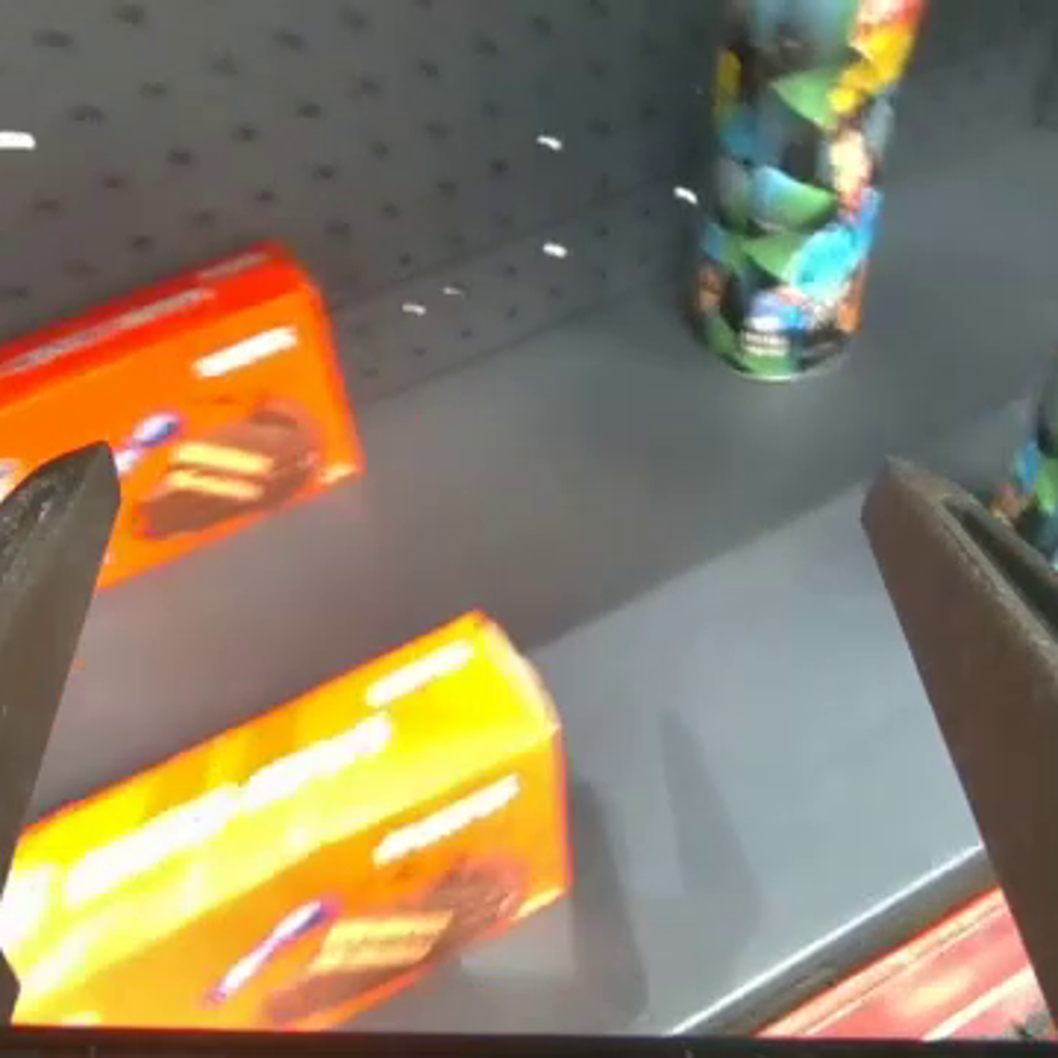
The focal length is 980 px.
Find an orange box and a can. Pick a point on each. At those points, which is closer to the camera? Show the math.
Orange box: at (404, 750), depth ~ 22.0 cm
Can: at (815, 54), depth ~ 31.6 cm
Comparison: 22.0 < 31.6
Closer: orange box
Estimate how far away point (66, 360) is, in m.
0.336
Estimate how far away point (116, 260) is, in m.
0.346
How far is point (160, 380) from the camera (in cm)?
34.3
